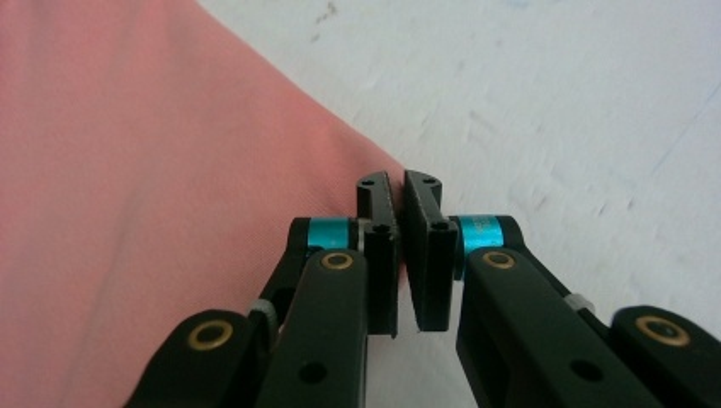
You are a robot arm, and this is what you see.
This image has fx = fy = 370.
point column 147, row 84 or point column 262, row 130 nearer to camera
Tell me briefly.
Point column 262, row 130 is closer.
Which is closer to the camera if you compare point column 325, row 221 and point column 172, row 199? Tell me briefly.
Point column 325, row 221 sits closer.
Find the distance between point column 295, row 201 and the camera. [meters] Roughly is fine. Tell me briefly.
Approximately 0.13m.
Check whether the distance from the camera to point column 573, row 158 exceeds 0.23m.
No.
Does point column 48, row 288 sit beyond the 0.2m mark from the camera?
No.
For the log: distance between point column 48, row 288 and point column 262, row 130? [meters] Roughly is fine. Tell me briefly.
Straight line: 0.09m.
